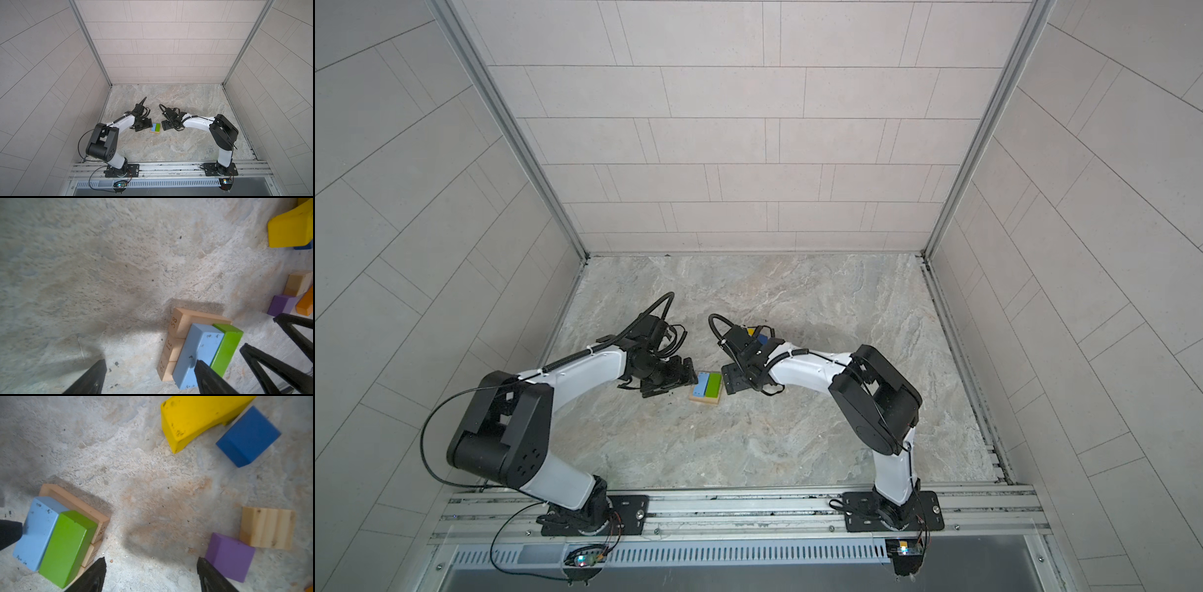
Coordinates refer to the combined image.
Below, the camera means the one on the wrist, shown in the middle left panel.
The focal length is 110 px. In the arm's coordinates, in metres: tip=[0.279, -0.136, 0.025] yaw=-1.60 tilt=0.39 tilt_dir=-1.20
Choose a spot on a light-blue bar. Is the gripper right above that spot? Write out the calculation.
Light-blue bar: at (198, 354)
Spot straight below the gripper: (142, 349)
Gap right in the image ≈ 0.041 m
Gap up in the image ≈ 0.006 m (as if seen from straight overhead; perspective puts the point's pixel below the landing spot)
Image right, in the arm's axes = (cos(yaw), sin(yaw)) = (cos(-1.60), sin(-1.60)) = (-0.029, -1.000)
Image up, in the arm's axes = (-sin(yaw), cos(yaw)) = (1.000, -0.029)
Move = gap right × image right + gap up × image up = 0.041 × (-0.029, -1.000) + 0.006 × (1.000, -0.029) = (0.005, -0.041) m
New position = tip + move = (0.279, -0.136) + (0.005, -0.041) = (0.284, -0.177) m
Length of the move = √(0.005² + (-0.041)²) = 0.041 m
Lined up (within 0.02 m)? 0.041 ≥ 0.02, so no
